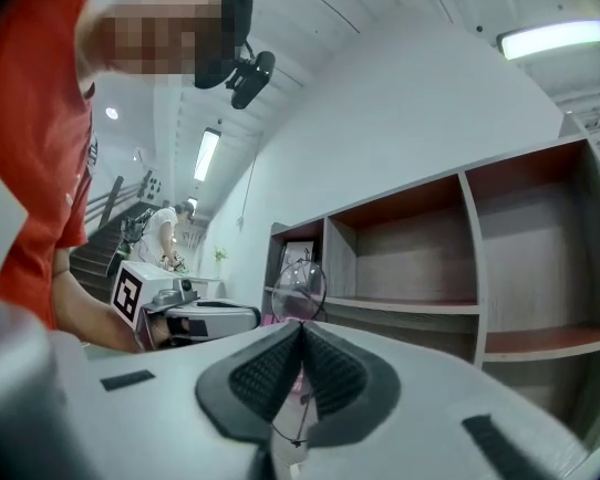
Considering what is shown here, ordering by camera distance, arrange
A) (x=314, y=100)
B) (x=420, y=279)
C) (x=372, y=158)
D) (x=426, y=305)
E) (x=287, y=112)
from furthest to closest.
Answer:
(x=287, y=112) > (x=314, y=100) > (x=372, y=158) > (x=420, y=279) > (x=426, y=305)

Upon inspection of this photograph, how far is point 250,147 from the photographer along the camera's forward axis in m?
2.249

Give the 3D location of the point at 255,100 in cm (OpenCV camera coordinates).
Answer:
(-51.8, -161.2, 156.0)

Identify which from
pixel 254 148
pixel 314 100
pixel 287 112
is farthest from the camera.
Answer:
pixel 254 148

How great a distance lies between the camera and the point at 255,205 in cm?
140.4

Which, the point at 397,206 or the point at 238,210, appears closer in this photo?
the point at 397,206

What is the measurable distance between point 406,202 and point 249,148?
2.561 metres

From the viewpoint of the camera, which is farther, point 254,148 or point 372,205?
point 254,148

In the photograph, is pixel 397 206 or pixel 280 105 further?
pixel 280 105

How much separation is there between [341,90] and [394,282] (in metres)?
1.053

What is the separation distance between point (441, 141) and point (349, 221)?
1.149ft

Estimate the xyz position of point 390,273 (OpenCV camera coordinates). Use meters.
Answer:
(0.231, 0.086, 0.392)

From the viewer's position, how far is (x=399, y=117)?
449 mm

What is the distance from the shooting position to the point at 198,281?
1.242 meters

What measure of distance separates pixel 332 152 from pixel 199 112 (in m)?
2.110

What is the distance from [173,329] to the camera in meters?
0.159

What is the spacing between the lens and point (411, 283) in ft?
1.126

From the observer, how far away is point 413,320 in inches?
11.94

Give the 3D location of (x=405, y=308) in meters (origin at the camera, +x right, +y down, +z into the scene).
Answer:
(0.170, 0.110, 0.232)

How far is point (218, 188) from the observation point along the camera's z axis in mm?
3355

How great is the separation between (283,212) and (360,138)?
54.7cm

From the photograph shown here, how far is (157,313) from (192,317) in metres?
0.049

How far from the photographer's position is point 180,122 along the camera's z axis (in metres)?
1.747
